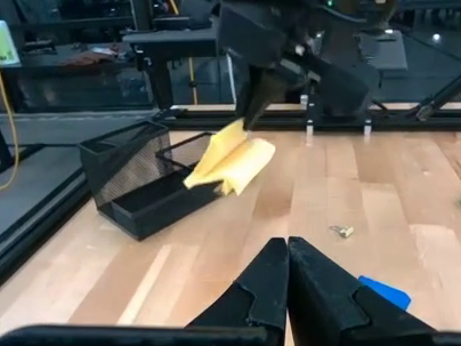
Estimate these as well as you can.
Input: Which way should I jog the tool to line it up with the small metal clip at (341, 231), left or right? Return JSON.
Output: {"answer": "right"}
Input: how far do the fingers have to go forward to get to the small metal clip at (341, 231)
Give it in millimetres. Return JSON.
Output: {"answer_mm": 294}
